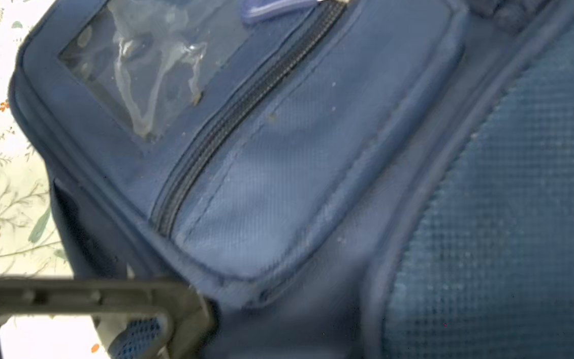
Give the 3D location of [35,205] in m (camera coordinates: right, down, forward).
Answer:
(-0.217, 0.021, 0.280)

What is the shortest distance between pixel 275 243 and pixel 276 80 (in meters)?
0.057

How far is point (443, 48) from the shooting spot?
10.6cm

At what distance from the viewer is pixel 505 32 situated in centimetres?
10.5

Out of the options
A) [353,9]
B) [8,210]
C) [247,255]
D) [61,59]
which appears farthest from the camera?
[8,210]

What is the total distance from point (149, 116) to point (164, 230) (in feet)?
0.168

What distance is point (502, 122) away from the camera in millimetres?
87

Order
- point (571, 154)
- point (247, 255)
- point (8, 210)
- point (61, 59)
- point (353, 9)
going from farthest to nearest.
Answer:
point (8, 210)
point (61, 59)
point (353, 9)
point (247, 255)
point (571, 154)

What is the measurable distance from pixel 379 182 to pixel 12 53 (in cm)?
42.6

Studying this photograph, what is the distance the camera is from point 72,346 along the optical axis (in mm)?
231

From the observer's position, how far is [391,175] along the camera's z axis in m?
0.104

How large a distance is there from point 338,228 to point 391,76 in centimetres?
4.8

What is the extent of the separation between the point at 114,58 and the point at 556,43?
0.547ft

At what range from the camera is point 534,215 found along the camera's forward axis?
0.279ft

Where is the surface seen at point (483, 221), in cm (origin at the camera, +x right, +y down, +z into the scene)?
(4.6, 1.0, 8.5)

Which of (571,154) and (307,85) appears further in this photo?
(307,85)

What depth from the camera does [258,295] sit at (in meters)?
0.103

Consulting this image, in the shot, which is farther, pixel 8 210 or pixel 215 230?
pixel 8 210

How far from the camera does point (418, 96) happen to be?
0.105 metres

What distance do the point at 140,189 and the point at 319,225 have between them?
7.0cm

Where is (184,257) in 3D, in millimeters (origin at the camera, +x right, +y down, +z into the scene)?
(-35, 24, 111)

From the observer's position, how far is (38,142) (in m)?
0.152

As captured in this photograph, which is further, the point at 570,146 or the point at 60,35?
the point at 60,35
